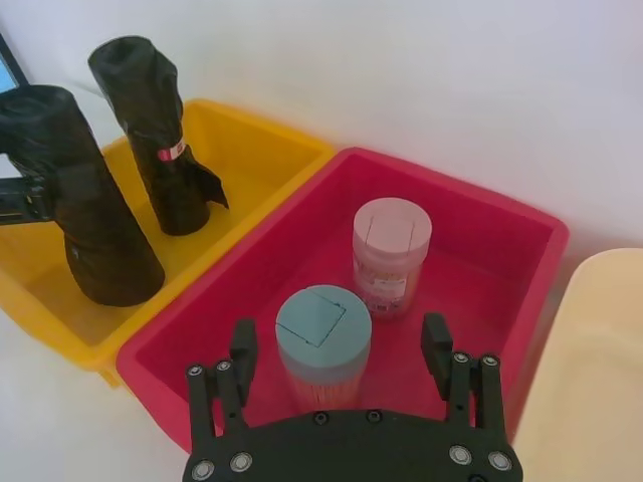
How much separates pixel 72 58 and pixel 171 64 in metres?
0.388

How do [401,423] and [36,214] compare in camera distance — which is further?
[36,214]

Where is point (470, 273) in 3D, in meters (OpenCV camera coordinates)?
(0.119, 0.026, 0.319)

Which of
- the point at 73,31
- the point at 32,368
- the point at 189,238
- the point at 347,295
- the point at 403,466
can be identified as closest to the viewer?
the point at 403,466

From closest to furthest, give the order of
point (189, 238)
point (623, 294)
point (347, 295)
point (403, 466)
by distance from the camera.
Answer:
1. point (403, 466)
2. point (347, 295)
3. point (623, 294)
4. point (189, 238)

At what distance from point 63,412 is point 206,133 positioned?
0.911 feet

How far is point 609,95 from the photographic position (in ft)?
0.724

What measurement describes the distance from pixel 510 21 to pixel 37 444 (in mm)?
386

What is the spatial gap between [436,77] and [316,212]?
13.0 centimetres

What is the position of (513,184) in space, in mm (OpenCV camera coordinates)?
(137, -41, 283)

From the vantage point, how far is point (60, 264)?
333mm

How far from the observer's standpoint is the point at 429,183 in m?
0.301

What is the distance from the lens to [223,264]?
9.78 inches

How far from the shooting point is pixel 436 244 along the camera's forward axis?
33.2cm

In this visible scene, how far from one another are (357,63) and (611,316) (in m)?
0.254

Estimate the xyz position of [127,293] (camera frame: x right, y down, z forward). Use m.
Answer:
(-0.148, 0.040, 0.297)

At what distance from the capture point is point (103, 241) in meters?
0.262

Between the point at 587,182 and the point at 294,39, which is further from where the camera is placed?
the point at 294,39

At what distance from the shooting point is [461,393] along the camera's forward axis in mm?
137

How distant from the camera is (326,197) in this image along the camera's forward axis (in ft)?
1.045

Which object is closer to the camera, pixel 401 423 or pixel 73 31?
pixel 401 423

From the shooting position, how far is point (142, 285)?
30.1 centimetres

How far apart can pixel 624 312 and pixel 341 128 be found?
25.0 centimetres
